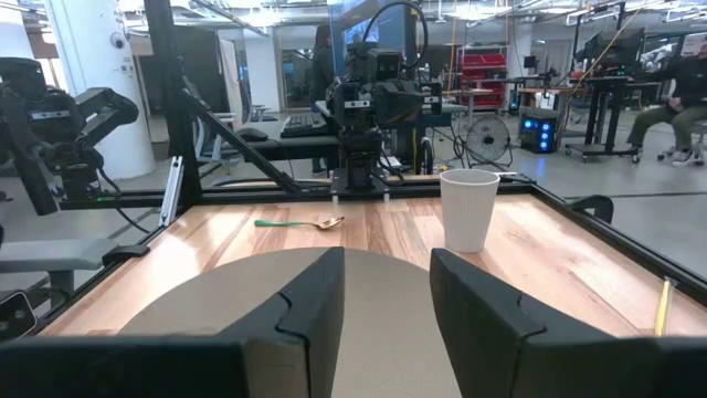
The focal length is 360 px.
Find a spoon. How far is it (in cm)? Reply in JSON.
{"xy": [323, 226], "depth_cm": 63.3}
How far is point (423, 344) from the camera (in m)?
0.348
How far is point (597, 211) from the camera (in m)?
0.611
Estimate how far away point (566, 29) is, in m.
4.648
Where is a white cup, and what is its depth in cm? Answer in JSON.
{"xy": [467, 186], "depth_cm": 47.5}
